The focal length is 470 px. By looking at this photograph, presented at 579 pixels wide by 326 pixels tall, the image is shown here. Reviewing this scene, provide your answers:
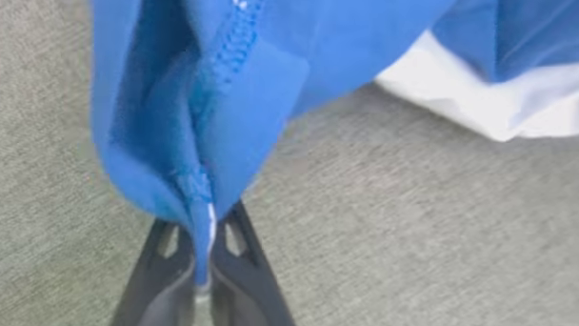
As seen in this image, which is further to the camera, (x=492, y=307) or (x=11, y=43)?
(x=492, y=307)

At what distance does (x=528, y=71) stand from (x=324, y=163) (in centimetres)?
6.5

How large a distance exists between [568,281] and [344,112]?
9.3cm

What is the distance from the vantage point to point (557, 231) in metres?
0.169

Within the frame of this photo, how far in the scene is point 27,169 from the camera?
125mm

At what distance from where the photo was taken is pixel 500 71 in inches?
5.95

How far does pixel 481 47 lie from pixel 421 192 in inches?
1.77

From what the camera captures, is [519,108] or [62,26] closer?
[62,26]

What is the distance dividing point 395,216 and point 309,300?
1.44 inches

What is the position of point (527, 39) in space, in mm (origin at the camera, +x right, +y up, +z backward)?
(66, 35, -148)

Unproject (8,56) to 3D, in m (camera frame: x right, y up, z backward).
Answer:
(-0.082, 0.032, -0.125)

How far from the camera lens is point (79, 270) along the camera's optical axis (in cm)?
12.8

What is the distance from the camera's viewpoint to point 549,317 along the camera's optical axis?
0.170 m

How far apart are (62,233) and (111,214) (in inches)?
0.61

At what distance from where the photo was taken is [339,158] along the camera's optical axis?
14.9 centimetres

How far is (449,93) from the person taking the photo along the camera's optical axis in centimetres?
14.4

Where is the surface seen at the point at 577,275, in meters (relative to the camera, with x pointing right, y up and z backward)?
(0.092, -0.036, -0.172)

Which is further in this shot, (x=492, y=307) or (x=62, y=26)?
(x=492, y=307)

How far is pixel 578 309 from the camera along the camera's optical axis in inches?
6.83

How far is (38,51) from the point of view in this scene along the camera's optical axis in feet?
0.416
